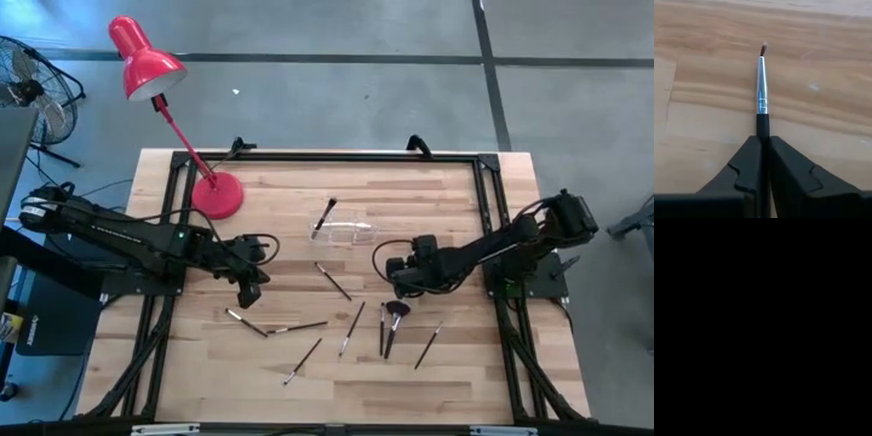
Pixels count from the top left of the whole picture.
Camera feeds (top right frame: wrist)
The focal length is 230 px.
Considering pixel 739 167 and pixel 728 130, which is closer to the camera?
pixel 739 167

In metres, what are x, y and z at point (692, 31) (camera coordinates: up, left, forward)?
(0.043, 0.039, 0.122)

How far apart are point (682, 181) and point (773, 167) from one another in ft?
0.158

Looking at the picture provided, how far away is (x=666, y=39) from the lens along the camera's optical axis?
12.1 centimetres

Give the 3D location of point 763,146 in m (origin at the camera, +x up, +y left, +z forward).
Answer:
(-0.017, 0.000, 0.103)

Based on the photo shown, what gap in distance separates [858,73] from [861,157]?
0.138ft

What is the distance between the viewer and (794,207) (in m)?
0.069

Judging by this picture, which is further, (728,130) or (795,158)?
(728,130)

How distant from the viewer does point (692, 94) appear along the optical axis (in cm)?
11.6

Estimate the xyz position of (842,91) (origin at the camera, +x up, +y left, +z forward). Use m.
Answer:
(0.009, -0.040, 0.119)

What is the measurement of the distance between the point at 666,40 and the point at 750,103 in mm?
58

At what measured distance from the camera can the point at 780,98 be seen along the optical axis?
0.117 metres

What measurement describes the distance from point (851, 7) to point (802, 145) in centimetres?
8.0

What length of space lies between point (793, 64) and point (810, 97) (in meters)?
0.019

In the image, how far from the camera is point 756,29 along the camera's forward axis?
4.87 inches

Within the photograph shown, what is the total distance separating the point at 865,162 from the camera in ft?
0.372

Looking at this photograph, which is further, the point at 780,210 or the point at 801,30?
the point at 801,30

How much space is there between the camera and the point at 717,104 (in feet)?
0.380

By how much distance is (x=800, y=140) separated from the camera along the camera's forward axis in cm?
11.4

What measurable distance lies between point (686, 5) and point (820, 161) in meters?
0.110

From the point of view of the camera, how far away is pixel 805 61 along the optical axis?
12.1cm
